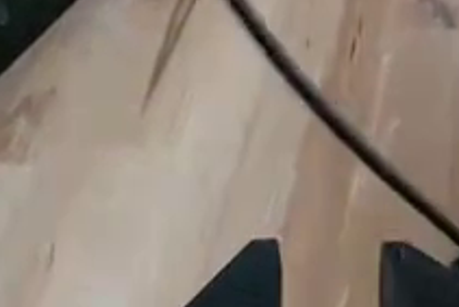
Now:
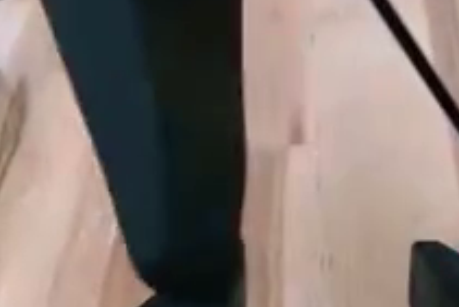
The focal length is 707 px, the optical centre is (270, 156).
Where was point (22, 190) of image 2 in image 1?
[208, 34]
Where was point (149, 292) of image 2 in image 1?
[353, 161]
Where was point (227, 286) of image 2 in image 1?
on the gripper
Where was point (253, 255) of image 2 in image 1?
out of view
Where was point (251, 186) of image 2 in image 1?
out of view
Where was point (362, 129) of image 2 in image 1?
out of view
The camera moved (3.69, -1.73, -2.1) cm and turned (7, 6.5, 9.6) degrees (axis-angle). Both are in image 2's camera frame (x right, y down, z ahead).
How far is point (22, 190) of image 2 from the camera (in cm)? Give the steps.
Match in image 1: (208, 34)
Lens distortion: small
Corrected for the turn = (208, 34) rotated by (-7, -6.5, -9.6) degrees = (115, 139)
Shift in x = 115 - 22 = 93 px
Pixels from centre = 115 - 270 = -155 px
Depth = (focal length * move right - pixels from centre * move ahead) / shift = (707 * 3.69 - (-155) * (-2.1)) / 93 = (2608.83 - 325.5) / 93 = 2283.33 / 93 = 24.6 cm
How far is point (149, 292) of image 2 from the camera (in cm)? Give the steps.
Match in image 1: (353, 161)
Lens distortion: small
Corrected for the turn = (353, 161) rotated by (-7, -6.5, -9.6) degrees = (280, 240)
Shift in x = 280 - 149 = 131 px
Pixels from centre = 280 - 270 = 10 px
Depth = (focal length * move right - pixels from centre * move ahead) / shift = (707 * 3.69 - 10 * (-2.1)) / 131 = (2608.83 - (-21)) / 131 = 2629.83 / 131 = 20.1 cm
